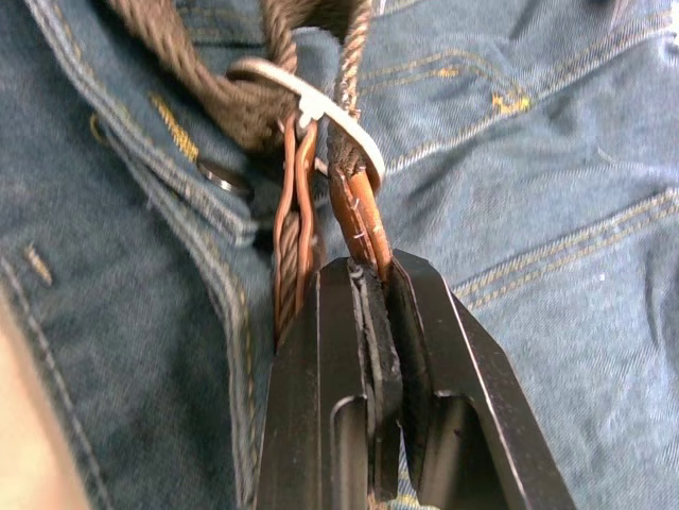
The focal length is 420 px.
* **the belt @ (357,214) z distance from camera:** 87 millimetres
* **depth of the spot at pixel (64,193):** 105 millimetres
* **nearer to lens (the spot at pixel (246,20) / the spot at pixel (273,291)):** the spot at pixel (273,291)
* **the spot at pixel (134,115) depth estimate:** 101 millimetres
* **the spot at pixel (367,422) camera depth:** 59 millimetres
